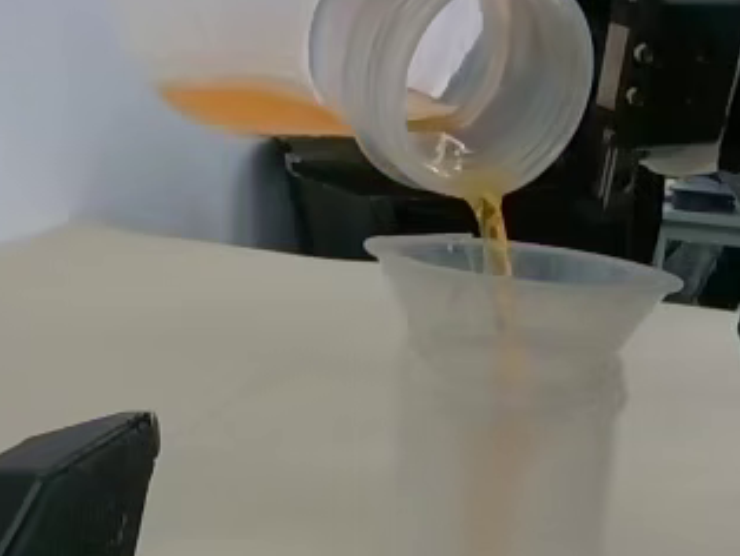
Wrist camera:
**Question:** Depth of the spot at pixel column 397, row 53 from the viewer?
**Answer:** 19.0 centimetres

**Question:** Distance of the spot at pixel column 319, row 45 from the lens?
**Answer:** 20.9 centimetres

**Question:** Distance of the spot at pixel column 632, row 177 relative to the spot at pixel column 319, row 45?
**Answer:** 7.4 centimetres

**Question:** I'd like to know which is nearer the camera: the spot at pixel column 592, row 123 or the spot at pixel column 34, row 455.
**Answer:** The spot at pixel column 34, row 455

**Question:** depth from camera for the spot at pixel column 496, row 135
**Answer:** 20.1 centimetres

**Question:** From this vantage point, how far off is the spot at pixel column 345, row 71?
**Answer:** 20.2 centimetres

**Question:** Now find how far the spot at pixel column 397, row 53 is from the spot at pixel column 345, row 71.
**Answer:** 1.6 centimetres

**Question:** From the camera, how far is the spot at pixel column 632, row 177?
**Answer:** 20.6 centimetres

